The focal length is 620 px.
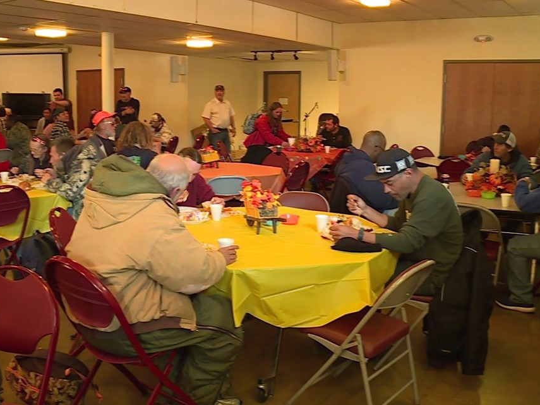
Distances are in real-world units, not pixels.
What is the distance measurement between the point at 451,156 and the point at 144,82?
268 inches

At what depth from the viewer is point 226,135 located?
39.5 feet

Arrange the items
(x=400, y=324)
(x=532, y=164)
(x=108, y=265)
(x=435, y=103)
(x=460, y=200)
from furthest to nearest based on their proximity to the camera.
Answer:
(x=435, y=103) → (x=532, y=164) → (x=460, y=200) → (x=400, y=324) → (x=108, y=265)

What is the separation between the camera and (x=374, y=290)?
3.18m

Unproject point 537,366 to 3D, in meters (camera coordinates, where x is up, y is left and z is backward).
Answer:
(-1.02, -1.66, -3.91)

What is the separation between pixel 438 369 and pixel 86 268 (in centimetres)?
227

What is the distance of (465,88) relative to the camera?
9946mm

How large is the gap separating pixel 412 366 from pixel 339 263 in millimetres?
781

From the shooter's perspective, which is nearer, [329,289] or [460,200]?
[329,289]

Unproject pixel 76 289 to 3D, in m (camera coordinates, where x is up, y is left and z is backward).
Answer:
(-0.36, 0.81, -2.56)

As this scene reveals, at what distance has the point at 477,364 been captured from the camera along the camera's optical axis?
3.56m

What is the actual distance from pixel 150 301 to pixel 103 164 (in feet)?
2.11

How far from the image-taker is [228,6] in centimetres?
810

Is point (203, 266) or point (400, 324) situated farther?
point (400, 324)

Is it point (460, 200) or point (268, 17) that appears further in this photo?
point (268, 17)

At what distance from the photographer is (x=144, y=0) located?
6800mm

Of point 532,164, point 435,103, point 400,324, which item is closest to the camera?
point 400,324

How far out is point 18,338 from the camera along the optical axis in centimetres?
228

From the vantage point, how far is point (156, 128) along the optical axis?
887 centimetres

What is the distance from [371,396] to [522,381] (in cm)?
98

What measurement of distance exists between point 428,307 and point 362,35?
7.93 meters

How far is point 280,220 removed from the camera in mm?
3605

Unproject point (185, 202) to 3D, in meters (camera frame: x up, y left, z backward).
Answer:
(0.00, 0.62, -4.53)
